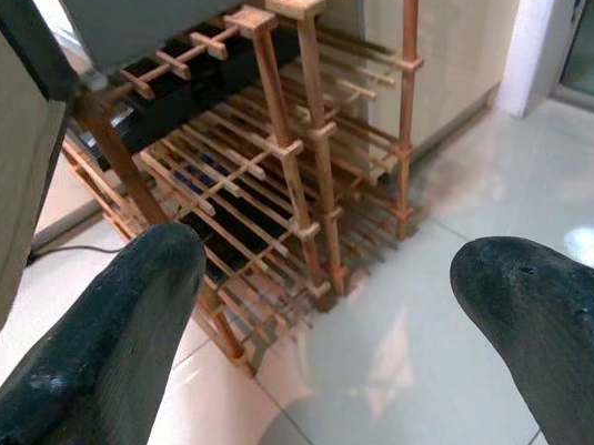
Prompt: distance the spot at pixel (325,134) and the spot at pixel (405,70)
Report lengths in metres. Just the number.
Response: 0.187

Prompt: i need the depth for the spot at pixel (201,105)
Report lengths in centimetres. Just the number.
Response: 68.1

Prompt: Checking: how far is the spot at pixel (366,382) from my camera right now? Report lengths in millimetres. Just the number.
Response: 808

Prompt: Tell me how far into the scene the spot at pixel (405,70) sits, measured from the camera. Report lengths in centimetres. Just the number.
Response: 69.5

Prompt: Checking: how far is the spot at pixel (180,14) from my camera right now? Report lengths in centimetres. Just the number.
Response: 46.8

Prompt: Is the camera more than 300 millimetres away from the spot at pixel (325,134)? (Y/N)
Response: Y

